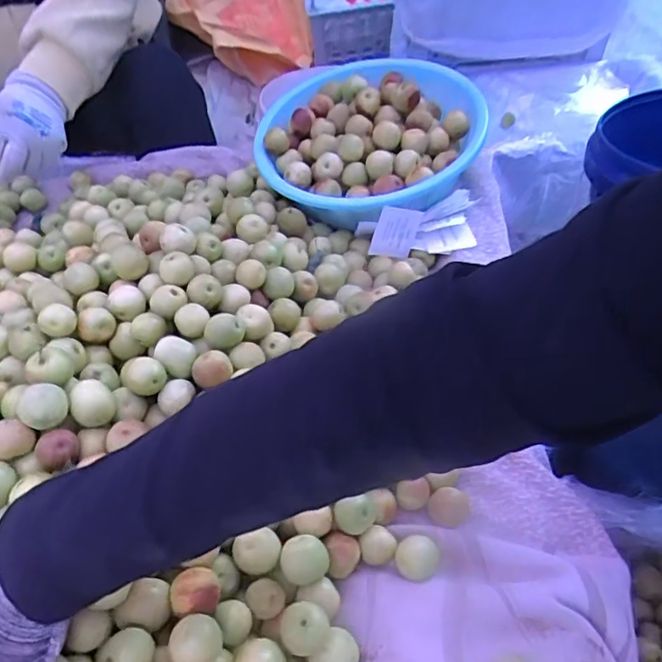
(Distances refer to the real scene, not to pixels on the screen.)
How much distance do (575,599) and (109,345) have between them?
40.3 cm

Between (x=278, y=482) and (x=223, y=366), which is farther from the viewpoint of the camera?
(x=223, y=366)

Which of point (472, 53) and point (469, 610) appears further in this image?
point (472, 53)

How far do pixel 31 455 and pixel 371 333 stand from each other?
28.0 cm

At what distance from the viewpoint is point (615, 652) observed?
1.273 ft

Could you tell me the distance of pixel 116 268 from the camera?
1.624 feet

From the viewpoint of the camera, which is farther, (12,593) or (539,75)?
(539,75)

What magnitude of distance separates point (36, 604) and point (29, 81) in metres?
0.624

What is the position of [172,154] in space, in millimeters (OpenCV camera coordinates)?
(-229, -255, 818)

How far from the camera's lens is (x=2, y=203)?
0.781m

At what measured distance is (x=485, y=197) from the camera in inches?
28.30

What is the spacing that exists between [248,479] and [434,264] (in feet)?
1.524

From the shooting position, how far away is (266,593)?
372 mm

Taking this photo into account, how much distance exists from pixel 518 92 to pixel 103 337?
128.0 centimetres

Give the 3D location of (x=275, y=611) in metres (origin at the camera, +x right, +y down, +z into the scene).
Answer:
(-0.036, 0.182, 0.368)

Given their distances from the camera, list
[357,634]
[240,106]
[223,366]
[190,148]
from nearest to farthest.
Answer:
[357,634] < [223,366] < [190,148] < [240,106]

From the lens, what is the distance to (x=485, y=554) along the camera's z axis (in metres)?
0.408

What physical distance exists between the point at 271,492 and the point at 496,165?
1.074 metres

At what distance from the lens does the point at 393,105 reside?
72.4cm

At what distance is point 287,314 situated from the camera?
21.29 inches

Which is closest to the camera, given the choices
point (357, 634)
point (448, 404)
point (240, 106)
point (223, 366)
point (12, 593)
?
point (448, 404)

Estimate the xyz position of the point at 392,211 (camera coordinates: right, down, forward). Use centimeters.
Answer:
(6.8, -13.1, 62.1)

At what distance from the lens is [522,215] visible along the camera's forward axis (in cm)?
120.6
